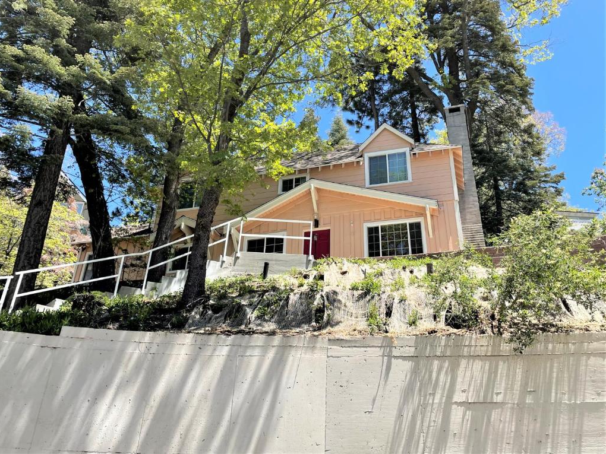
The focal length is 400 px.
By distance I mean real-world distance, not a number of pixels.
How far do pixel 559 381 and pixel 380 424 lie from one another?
8.14 ft

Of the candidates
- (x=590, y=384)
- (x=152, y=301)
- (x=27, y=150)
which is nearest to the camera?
(x=590, y=384)

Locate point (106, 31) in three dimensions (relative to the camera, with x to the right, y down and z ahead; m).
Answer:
(-5.79, -5.75, 11.89)

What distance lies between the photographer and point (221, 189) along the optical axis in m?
8.68

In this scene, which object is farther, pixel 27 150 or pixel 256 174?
pixel 27 150

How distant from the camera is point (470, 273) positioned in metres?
6.71

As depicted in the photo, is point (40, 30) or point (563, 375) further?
point (40, 30)

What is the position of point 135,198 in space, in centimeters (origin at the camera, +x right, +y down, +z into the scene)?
(-585, -100, 1415)

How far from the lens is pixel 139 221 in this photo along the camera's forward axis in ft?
52.3

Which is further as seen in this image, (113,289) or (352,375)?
(113,289)

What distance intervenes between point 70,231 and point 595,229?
81.5ft

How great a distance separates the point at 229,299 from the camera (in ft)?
25.9

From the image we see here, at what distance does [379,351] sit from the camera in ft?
19.8

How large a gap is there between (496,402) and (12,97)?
483 inches

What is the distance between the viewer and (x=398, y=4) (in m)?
9.78

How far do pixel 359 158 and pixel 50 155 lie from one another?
1040 cm

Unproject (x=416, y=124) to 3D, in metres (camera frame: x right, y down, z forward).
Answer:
(7.65, -6.92, 27.25)

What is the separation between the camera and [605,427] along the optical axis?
515 centimetres

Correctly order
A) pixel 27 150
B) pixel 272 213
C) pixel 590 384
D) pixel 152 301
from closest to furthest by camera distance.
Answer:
pixel 590 384, pixel 152 301, pixel 27 150, pixel 272 213

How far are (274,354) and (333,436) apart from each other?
1418 mm

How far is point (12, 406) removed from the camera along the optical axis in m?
5.79

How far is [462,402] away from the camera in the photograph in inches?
218

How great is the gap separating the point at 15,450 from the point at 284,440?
370 cm
